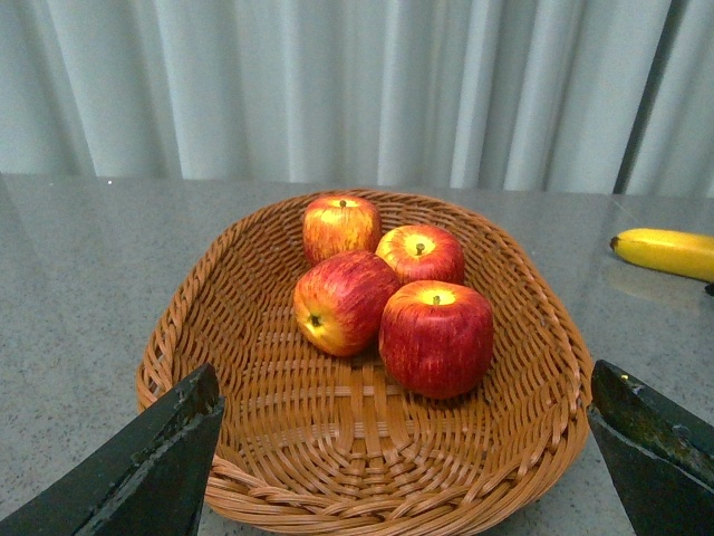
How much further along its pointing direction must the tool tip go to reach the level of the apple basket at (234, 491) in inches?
~1.0 inches
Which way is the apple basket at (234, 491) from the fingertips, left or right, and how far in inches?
left by 2.1 inches
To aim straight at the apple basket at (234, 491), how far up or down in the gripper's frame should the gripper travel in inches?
down by 3.3 inches
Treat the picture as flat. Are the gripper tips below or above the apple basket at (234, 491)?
above
